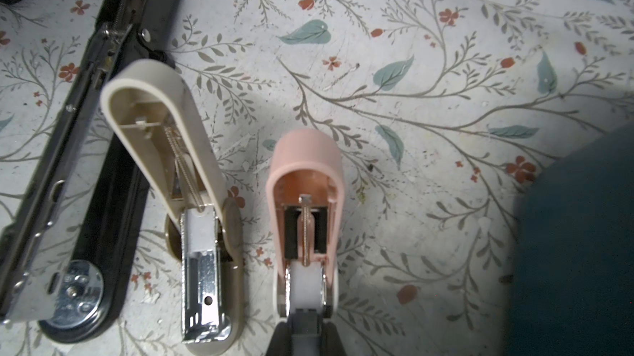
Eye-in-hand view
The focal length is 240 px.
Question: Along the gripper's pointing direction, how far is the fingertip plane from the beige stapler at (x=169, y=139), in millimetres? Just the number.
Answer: 23

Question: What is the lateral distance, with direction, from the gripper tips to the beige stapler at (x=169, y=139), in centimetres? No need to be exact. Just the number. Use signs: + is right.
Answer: -5

